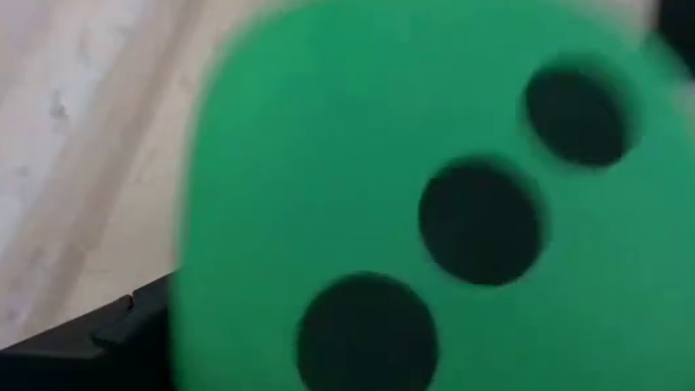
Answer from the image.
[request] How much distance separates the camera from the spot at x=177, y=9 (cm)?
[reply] 14.8
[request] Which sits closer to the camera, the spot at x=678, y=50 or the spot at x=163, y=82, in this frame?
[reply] spot at x=678, y=50
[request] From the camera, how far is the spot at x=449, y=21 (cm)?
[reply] 5.8
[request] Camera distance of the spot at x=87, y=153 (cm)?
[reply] 13.5
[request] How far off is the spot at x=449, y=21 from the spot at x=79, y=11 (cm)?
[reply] 14.1
